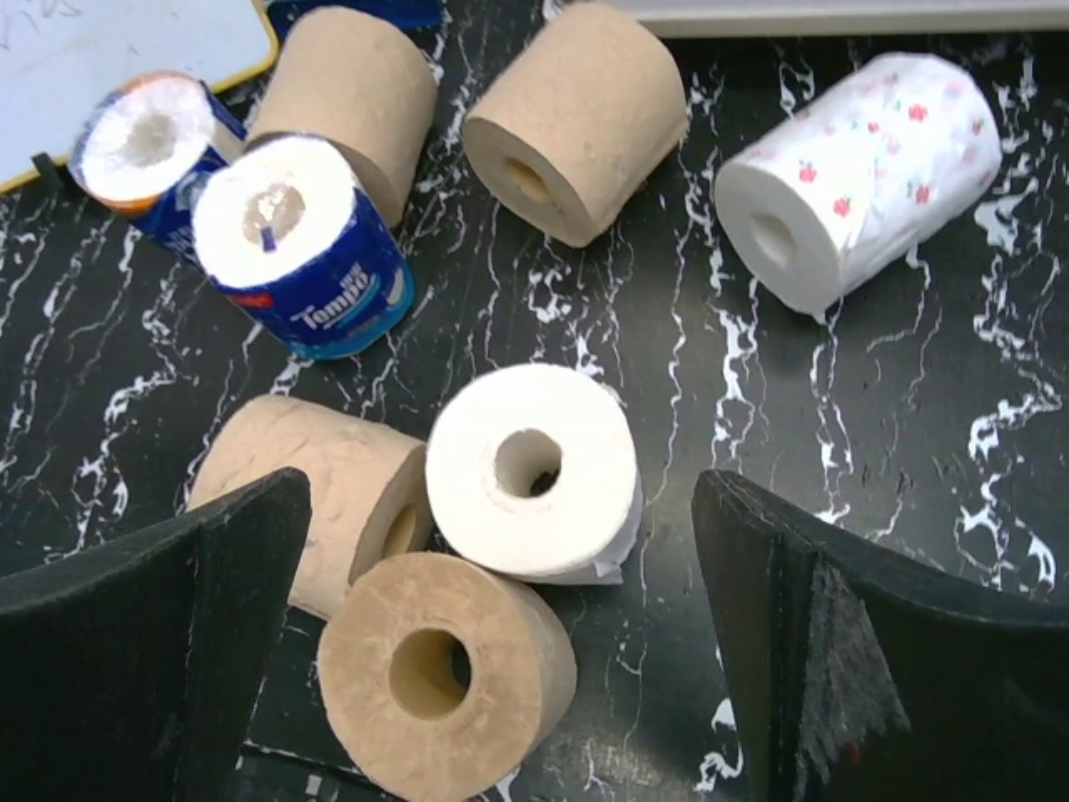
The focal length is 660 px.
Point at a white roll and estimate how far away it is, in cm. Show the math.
Pixel: (531, 466)
Endpoints: (534, 365), (534, 582)
Size in pixels = 582 - 365 = 217 px
Physical size: about 11.1 cm
Distance from the camera = focal length * physical size / size in pixels = 660 * 11.1 / 217 = 33.8 cm
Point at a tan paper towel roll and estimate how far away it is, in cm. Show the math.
Pixel: (436, 742)
Endpoints: (354, 587), (524, 757)
Size in pixels = sqrt((524 - 354)^2 + (757 - 587)^2) = 240 px
Physical size: about 11.2 cm
Distance from the camera = focal length * physical size / size in pixels = 660 * 11.2 / 240 = 30.8 cm
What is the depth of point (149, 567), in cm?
8.6
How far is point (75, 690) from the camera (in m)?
0.071
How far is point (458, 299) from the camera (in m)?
0.483
